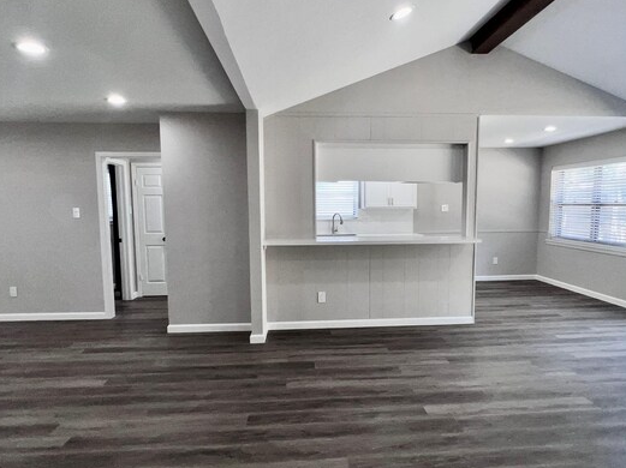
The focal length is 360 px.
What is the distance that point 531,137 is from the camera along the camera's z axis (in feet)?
17.2

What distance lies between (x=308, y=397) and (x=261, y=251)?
5.21ft

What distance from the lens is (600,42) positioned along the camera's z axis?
3244mm

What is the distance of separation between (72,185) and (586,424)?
546 centimetres

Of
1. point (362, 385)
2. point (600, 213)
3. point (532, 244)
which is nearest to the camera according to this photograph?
point (362, 385)

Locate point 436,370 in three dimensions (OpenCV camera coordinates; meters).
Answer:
(1.06, 1.16, 3.00)

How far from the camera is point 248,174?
3.71 meters

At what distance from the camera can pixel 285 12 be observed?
1.97 metres

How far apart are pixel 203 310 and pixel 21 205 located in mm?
2557

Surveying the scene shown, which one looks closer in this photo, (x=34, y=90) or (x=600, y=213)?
(x=34, y=90)

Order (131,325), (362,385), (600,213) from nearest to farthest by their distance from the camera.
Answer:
(362,385) < (131,325) < (600,213)

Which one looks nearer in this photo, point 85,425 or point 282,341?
point 85,425

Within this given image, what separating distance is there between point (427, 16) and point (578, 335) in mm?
3509

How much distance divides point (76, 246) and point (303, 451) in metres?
3.91

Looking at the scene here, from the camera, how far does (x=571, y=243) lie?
5609 mm

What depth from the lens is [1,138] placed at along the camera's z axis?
176 inches

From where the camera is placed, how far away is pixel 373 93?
3.92 m

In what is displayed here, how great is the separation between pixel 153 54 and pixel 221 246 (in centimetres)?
201

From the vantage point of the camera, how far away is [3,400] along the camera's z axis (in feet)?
8.99

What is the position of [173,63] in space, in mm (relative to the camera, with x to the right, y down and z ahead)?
(-1012, -1249, 2751)

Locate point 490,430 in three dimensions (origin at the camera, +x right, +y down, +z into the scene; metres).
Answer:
(1.11, 1.23, 2.18)

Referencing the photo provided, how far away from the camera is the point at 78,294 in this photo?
4.60 m

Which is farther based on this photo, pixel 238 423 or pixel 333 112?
pixel 333 112
